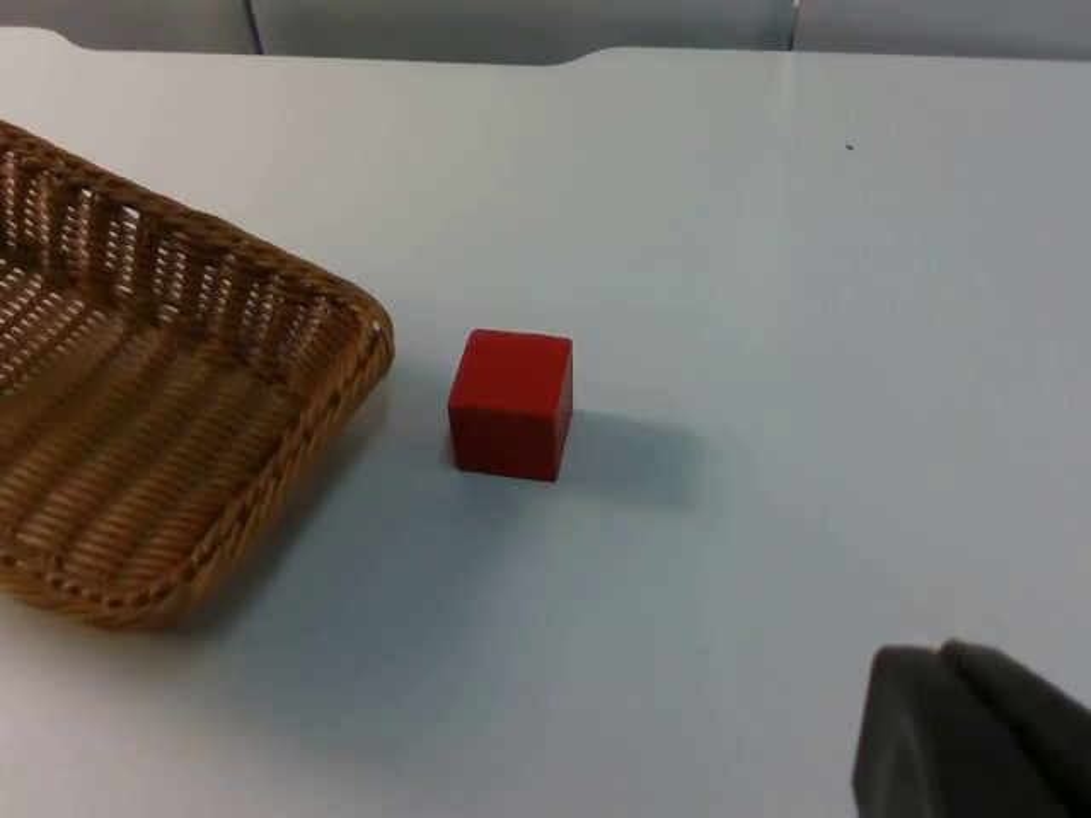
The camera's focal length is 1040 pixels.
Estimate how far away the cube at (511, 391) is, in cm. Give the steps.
Real span ≈ 6.9 cm
Edges: (501, 476), (519, 332)
Span in pixels = √((519 - 501)² + (476 - 332)²) = 145 px
Depth = focal length · real span / span in pixels = 1040 · 6.9 / 145 = 49.5 cm
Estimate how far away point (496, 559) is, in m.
0.468
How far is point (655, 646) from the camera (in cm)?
43.8
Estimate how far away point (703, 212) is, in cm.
62.7
